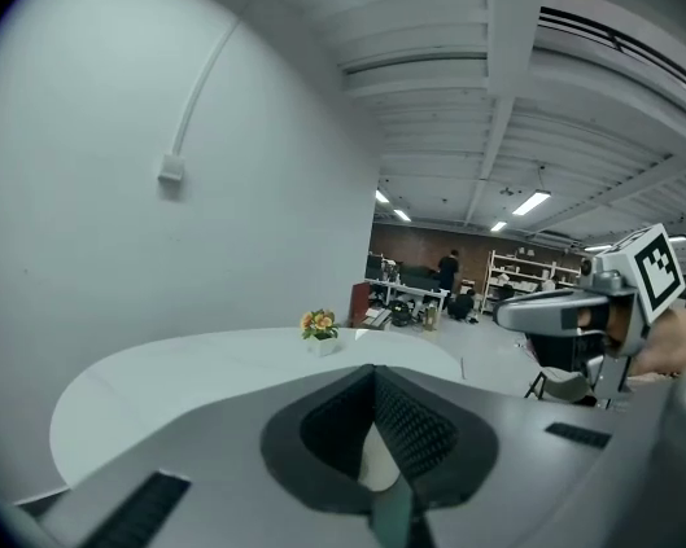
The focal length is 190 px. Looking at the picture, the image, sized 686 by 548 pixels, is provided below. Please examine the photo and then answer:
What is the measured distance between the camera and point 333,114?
1256 mm

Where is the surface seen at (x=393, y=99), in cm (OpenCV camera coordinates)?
(43.3, -171.0, 147.5)

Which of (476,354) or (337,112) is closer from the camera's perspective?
(337,112)

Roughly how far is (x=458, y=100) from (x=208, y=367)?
2.432 meters

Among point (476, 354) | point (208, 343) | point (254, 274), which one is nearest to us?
point (208, 343)

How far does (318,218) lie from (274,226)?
0.405 meters

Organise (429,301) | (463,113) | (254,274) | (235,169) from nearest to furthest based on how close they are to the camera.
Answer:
(235,169), (254,274), (463,113), (429,301)

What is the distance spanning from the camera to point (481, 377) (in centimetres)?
202.8

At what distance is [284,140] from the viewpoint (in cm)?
99.1

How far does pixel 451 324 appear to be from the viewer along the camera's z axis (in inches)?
163.09

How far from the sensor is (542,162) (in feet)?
4.920

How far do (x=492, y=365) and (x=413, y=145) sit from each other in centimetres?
342.7

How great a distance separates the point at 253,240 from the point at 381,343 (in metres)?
0.813

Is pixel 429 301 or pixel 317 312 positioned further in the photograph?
pixel 429 301

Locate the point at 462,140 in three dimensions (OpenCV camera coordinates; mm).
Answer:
(1388, -1637, 1812)

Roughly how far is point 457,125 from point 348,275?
203.4 centimetres

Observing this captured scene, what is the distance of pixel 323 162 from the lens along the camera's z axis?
1.317 metres

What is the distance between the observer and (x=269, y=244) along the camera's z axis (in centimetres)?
109.4

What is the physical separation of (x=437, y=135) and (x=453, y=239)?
398.3 cm

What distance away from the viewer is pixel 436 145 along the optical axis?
2092mm

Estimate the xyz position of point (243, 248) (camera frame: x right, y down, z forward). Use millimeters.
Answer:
(-508, -129, 957)

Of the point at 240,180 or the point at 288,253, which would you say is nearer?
the point at 240,180

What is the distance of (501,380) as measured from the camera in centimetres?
191.3
